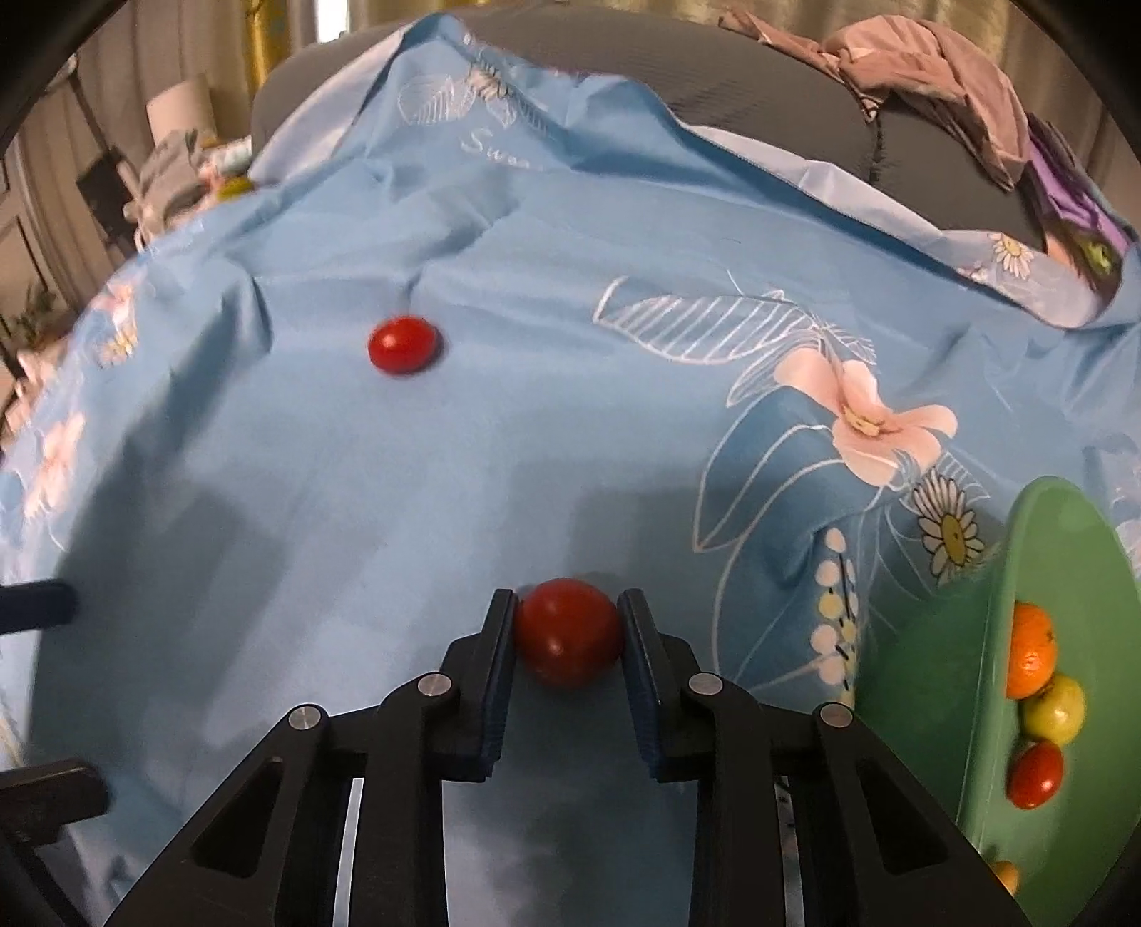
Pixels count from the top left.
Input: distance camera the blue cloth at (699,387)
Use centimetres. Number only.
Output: 17
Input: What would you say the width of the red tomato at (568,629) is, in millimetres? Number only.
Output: 26
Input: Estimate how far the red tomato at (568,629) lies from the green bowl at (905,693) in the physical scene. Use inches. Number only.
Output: 4
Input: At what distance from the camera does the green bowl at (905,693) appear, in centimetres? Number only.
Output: 8
